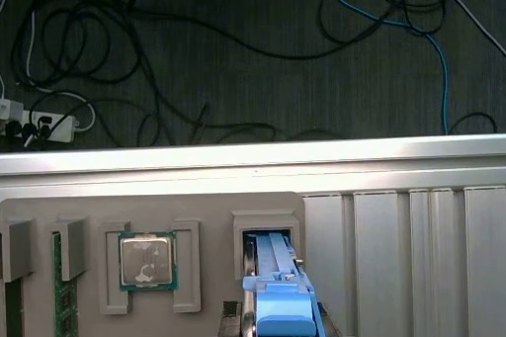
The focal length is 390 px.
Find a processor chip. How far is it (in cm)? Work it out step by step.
Location: (146, 252)
Edges: (146, 233), (148, 289)
Size in pixels = √((148 - 146)² + (289 - 233)²) = 56 px
Real size ≈ 3.7 cm
Depth = focal length × real size / size in pixels = 390 × 3.7 / 56 = 25.8 cm
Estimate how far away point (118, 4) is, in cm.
110.1
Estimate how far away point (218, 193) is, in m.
0.263
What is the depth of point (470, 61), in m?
1.118
